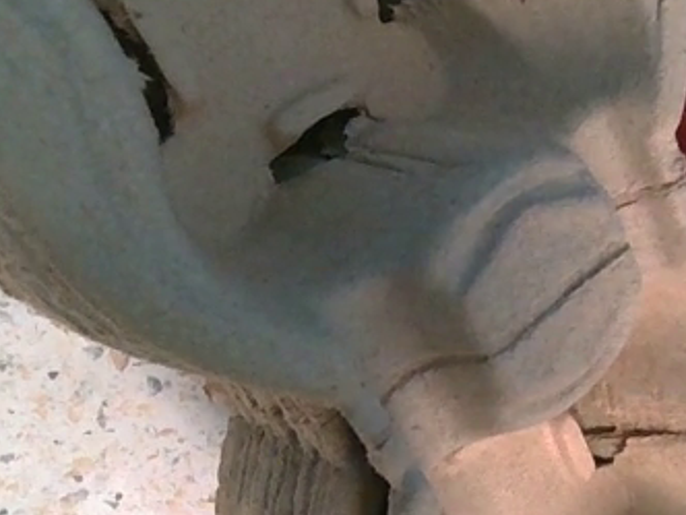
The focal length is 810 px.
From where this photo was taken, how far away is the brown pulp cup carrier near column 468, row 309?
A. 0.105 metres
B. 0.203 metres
A
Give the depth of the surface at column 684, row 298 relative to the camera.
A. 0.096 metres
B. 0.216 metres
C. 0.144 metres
C
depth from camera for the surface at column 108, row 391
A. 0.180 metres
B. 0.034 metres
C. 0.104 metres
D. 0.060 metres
A
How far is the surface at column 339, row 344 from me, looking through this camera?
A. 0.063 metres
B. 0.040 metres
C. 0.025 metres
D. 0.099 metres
D
